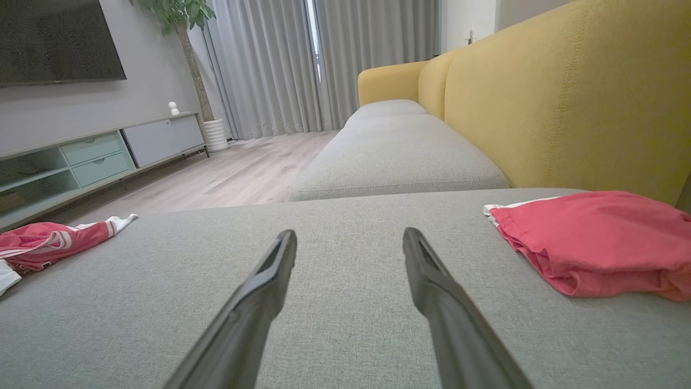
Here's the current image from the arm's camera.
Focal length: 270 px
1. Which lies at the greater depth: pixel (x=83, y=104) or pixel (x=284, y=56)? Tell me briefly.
Looks like pixel (x=284, y=56).
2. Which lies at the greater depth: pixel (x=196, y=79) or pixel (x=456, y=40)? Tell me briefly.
Looks like pixel (x=196, y=79).
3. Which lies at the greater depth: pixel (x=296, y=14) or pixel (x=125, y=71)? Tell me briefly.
Looks like pixel (x=296, y=14).
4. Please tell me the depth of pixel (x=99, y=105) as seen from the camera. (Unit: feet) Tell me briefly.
Maybe 7.1 ft.
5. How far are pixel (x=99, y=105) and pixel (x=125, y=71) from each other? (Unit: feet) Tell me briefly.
Best guess: 1.5 ft.
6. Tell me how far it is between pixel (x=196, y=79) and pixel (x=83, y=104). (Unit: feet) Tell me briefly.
Approximately 4.0 ft.
